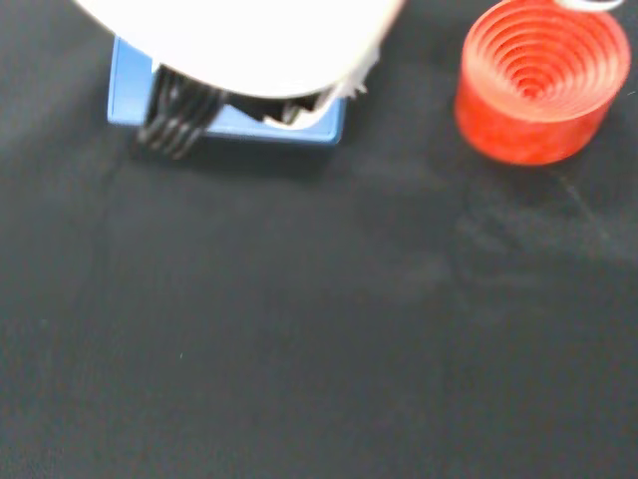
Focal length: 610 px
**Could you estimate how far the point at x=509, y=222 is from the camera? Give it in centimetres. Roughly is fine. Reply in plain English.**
The point at x=509, y=222 sits about 38 cm away.

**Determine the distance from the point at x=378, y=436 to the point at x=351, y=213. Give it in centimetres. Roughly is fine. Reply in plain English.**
I'd say 14 cm.

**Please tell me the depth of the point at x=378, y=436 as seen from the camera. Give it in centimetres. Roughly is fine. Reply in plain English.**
I'd say 35 cm.

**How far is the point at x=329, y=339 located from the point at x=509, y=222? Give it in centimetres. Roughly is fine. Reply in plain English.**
That's roughly 14 cm.

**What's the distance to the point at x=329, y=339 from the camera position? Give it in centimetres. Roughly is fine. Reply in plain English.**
I'd say 37 cm.

